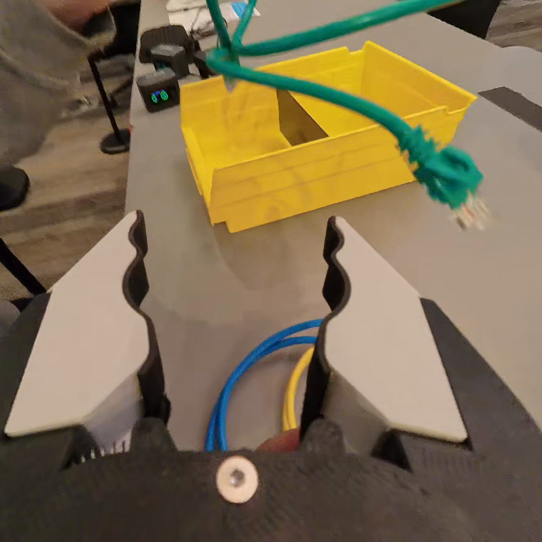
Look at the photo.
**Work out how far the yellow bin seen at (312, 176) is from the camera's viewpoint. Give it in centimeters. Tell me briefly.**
Its depth is about 36.4 centimeters.

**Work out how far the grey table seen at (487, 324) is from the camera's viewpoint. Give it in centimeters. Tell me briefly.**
Its depth is about 31.5 centimeters.

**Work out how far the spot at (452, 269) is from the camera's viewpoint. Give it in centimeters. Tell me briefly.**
Its depth is about 35.2 centimeters.

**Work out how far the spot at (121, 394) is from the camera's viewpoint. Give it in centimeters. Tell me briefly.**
Its depth is about 6.5 centimeters.

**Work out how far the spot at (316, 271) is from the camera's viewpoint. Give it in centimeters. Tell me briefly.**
Its depth is about 35.9 centimeters.

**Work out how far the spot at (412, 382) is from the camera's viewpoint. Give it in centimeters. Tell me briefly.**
Its depth is about 7.3 centimeters.

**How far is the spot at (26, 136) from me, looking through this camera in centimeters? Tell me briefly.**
Around 25.2 centimeters.

